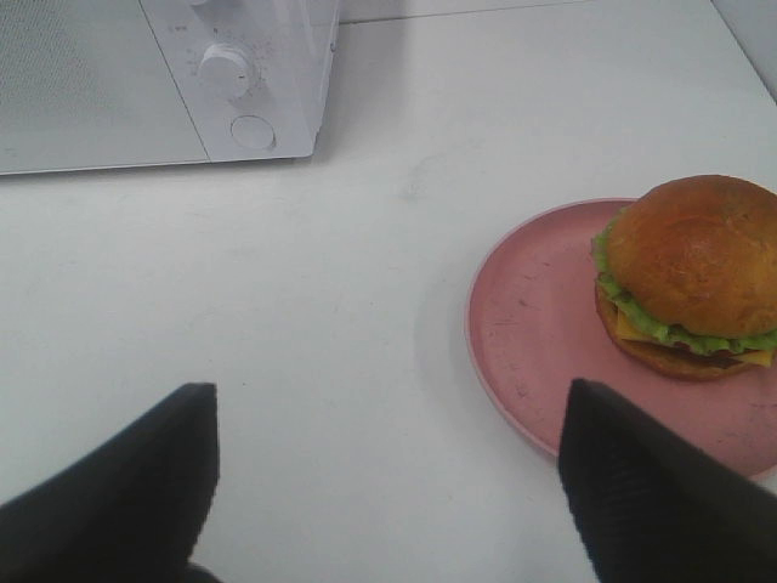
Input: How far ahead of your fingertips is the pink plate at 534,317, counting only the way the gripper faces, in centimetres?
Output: Projected onto the approach axis, the distance from the fingertips to the pink plate at 534,317 comes to 26.5 centimetres.
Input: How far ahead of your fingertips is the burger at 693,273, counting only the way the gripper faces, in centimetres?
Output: Projected onto the approach axis, the distance from the fingertips to the burger at 693,273 comes to 18.3 centimetres.
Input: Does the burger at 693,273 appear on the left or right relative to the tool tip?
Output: To bring the tool in line with the burger at 693,273, nudge it right.
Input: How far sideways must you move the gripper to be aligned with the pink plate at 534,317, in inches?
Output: Taken left-right from the claw, the pink plate at 534,317 is located 4.1 inches to the right.
